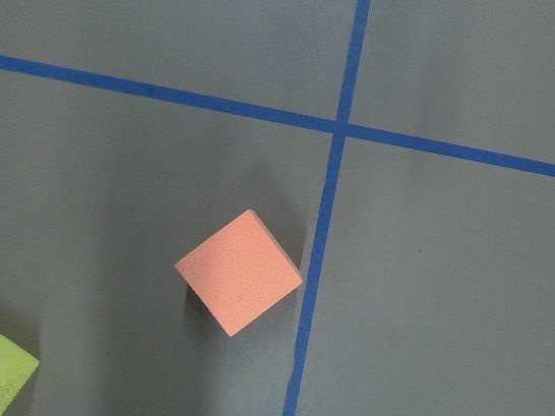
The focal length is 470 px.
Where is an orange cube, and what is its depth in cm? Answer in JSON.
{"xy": [240, 272], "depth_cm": 30.7}
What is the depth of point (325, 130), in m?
0.367
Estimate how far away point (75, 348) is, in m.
0.361
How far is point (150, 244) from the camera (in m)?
0.361
